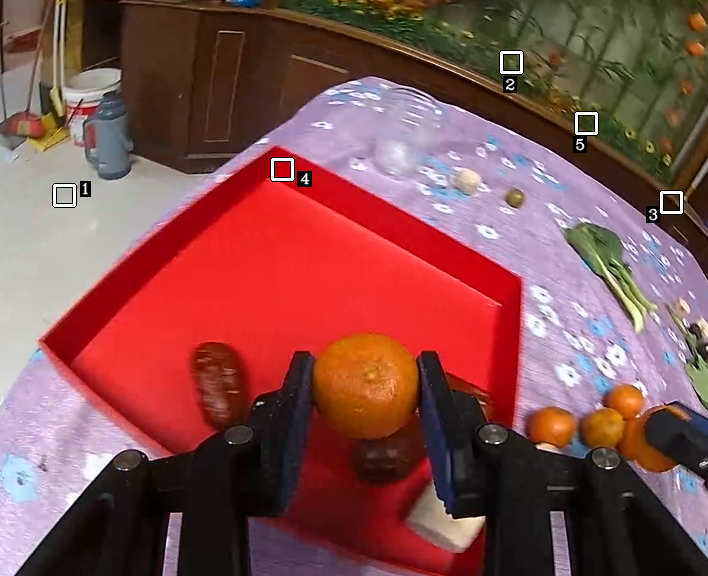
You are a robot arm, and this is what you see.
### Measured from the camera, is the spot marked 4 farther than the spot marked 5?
No.

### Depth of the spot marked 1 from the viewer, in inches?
47 in.

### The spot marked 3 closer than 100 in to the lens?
Yes.

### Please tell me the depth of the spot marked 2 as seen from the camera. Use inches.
43 in.

